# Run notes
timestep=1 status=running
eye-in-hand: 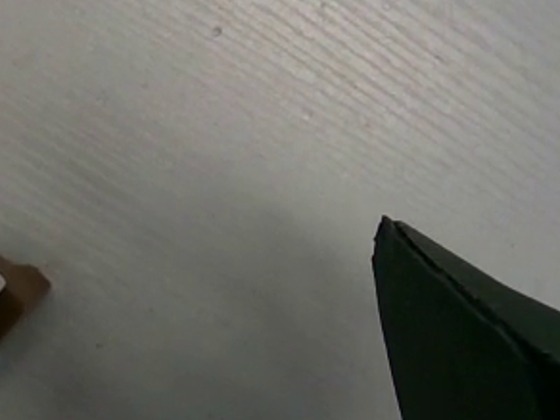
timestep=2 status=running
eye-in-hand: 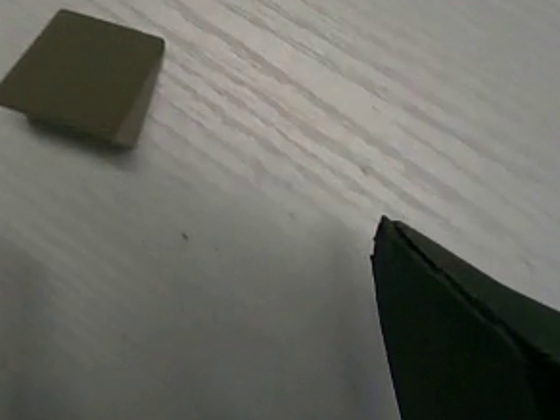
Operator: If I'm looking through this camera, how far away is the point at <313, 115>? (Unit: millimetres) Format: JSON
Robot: {"answer_mm": 184}
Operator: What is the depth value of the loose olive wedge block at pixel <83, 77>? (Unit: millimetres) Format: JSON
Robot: {"answer_mm": 165}
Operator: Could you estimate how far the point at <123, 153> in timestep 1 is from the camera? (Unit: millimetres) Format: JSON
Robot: {"answer_mm": 212}
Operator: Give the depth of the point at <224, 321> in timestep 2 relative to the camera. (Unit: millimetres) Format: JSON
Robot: {"answer_mm": 183}
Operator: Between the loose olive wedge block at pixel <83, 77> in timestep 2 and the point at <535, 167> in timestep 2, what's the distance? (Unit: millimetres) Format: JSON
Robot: {"answer_mm": 109}
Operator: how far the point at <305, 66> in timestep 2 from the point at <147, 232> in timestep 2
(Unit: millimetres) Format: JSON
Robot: {"answer_mm": 56}
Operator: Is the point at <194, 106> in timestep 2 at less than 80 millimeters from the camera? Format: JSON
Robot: {"answer": false}
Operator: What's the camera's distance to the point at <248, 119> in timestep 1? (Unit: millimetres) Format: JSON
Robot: {"answer_mm": 212}
